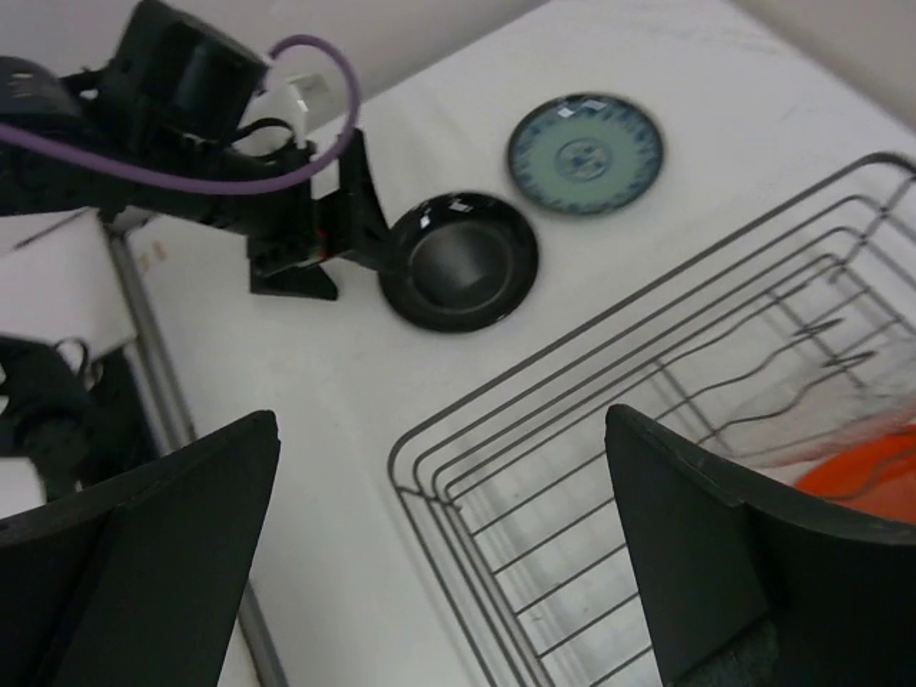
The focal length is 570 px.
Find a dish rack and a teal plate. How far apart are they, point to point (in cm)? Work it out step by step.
Dish rack: at (504, 487), depth ≈ 44.2 cm
Teal plate: at (587, 153), depth ≈ 55.2 cm
Offset in the image plane ≈ 31.2 cm
Depth offset = 55.2 - 44.2 = 11.0 cm
Total distance = √(offset in the image plane² + depth offset²) = √(31.2² + 11.0²) = 33.1 cm
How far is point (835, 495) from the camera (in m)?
0.391
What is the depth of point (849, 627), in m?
0.057
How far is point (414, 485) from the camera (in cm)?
45.5
